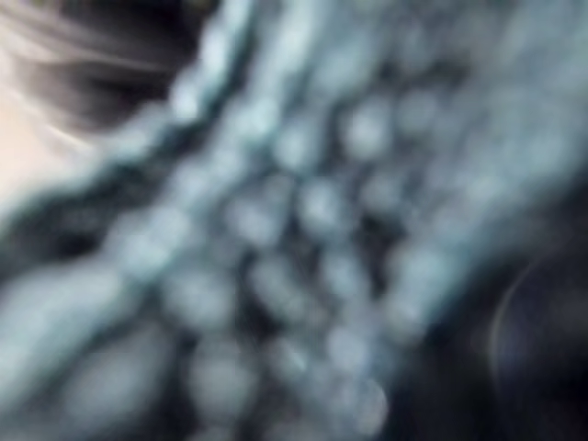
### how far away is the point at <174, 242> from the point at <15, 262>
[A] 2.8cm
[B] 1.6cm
A

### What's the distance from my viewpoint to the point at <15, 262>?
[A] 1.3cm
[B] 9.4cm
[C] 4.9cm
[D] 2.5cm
C

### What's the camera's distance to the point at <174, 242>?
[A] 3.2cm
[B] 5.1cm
B

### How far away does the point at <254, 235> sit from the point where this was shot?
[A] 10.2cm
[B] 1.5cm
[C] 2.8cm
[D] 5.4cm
D

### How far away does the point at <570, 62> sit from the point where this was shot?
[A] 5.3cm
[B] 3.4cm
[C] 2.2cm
A

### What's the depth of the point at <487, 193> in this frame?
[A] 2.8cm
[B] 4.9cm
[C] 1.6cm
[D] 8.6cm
B

